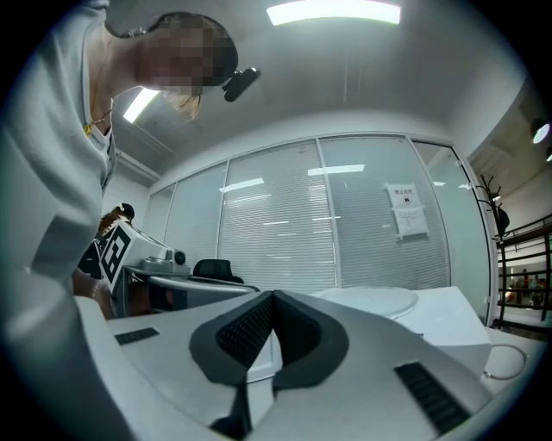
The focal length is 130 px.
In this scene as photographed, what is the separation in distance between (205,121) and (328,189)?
2477mm

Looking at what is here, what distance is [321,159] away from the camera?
1125mm

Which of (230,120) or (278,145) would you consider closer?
(278,145)

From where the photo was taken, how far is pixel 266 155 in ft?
4.435

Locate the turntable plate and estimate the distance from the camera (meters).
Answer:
[366,301], 0.280 meters

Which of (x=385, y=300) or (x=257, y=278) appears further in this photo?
(x=257, y=278)

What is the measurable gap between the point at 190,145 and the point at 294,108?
2021 mm

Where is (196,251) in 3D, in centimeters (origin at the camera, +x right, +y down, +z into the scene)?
(-87.8, 28.2, 130.5)

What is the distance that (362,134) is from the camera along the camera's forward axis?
104.7cm

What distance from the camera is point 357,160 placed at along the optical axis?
102.0cm

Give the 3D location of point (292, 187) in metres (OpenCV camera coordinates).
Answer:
(0.156, -0.354, 1.145)

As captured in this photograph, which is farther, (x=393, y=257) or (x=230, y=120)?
(x=230, y=120)

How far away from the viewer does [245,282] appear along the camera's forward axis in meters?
1.048

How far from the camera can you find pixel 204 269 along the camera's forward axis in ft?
3.416

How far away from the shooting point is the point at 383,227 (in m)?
0.828

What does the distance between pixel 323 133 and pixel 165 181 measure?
9.141ft

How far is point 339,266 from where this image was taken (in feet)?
2.831

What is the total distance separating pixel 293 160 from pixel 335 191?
535mm
